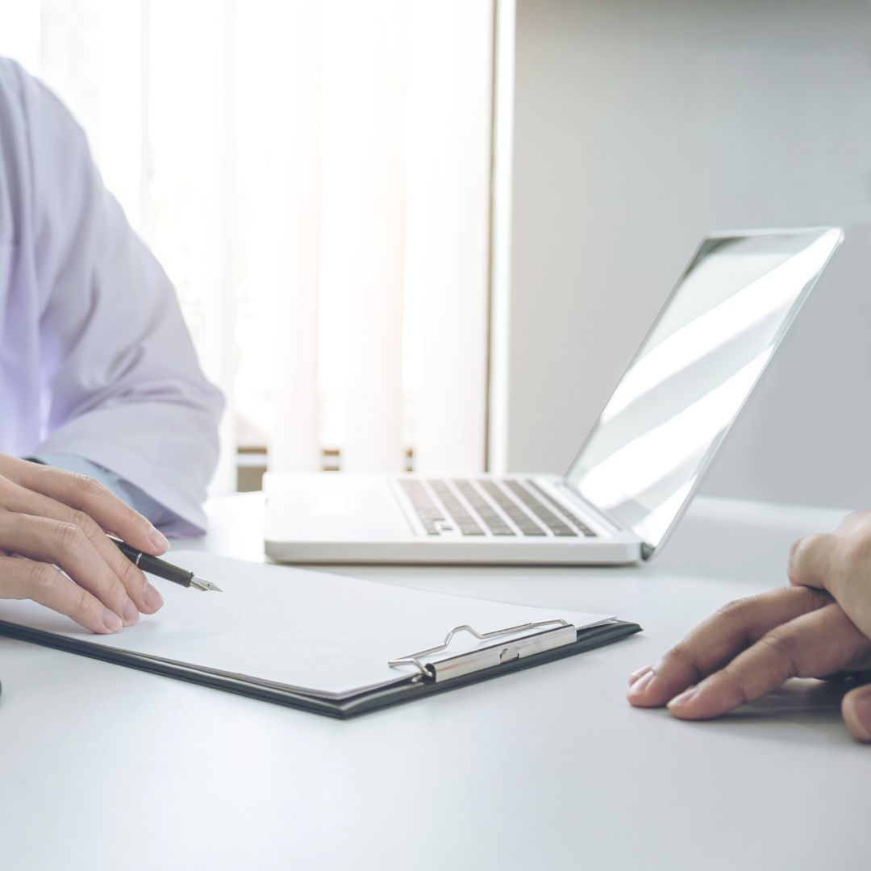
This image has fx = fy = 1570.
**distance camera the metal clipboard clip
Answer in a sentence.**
The metal clipboard clip sits about 713 millimeters away.

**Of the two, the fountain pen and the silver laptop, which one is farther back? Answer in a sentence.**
It's the silver laptop.

